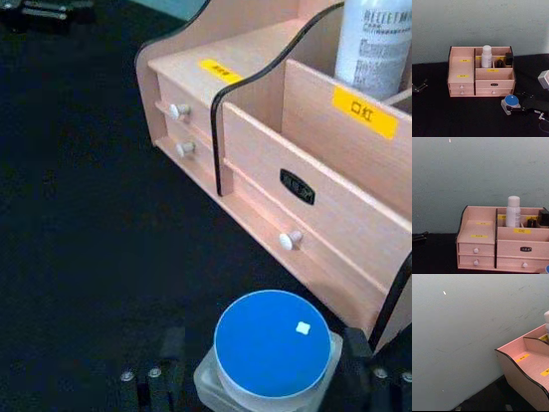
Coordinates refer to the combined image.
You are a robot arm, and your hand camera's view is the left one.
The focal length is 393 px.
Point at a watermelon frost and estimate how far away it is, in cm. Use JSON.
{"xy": [271, 346], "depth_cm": 17.5}
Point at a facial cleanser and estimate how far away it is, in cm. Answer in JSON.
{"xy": [380, 32], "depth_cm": 22.6}
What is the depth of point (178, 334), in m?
0.151
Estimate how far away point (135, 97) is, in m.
0.458
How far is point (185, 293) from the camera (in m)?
0.265
